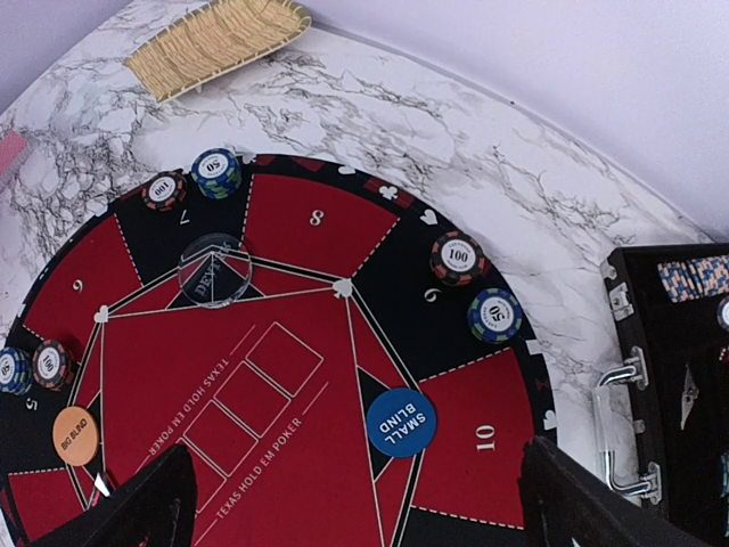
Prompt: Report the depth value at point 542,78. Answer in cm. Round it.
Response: Approx. 35 cm.

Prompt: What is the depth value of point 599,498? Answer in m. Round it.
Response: Approx. 0.06 m.

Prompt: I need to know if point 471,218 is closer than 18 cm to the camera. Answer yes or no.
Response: No.

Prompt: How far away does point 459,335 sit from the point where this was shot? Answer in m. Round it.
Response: Approx. 0.28 m.

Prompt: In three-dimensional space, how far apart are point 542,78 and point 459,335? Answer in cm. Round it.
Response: Approx. 29 cm.

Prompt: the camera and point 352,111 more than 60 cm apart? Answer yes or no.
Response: No.

